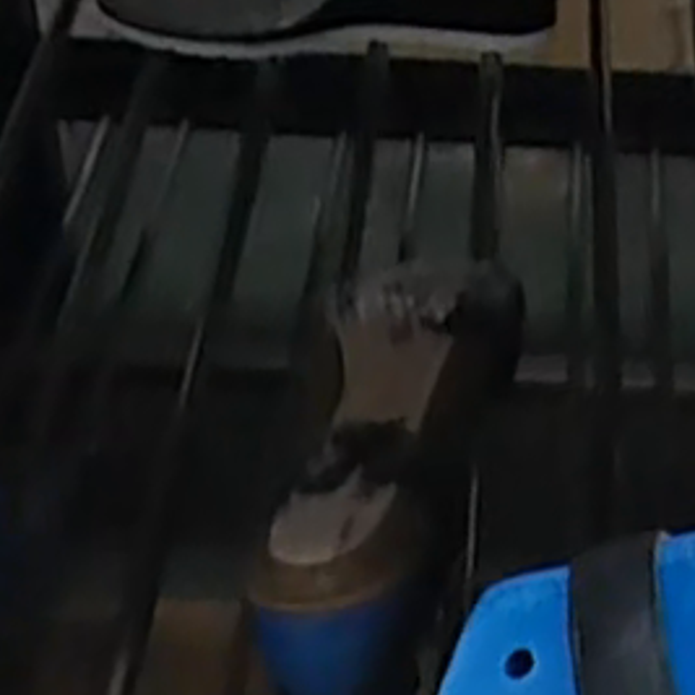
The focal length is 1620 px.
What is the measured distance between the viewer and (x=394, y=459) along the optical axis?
2.043ft

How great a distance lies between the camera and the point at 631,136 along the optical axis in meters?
1.380

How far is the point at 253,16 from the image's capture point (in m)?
1.001

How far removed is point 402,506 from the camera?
23.66 inches

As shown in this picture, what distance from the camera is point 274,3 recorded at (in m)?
1.010

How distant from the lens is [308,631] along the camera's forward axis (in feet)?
1.891

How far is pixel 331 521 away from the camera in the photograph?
596mm

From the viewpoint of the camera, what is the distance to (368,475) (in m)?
0.615
